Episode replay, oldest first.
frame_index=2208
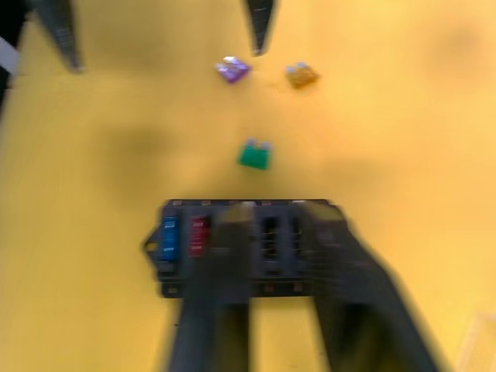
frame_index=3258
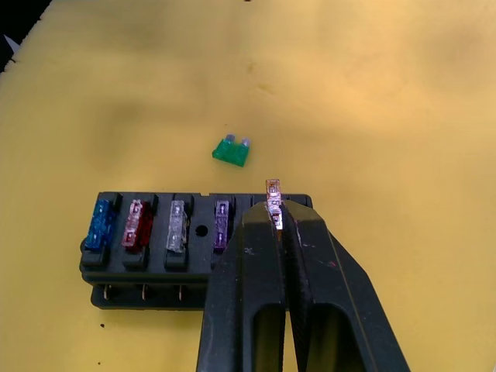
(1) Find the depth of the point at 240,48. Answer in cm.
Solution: approx. 21.4 centimeters
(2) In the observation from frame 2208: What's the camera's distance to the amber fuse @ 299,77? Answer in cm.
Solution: approx. 20.6 centimeters
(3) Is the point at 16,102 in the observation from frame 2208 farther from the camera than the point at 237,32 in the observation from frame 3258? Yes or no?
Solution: no
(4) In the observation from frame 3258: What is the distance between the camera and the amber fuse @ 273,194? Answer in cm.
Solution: approx. 10.8 centimeters
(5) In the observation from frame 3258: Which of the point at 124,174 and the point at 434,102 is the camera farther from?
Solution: the point at 434,102
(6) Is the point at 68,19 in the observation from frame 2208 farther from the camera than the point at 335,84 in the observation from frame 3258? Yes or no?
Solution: no
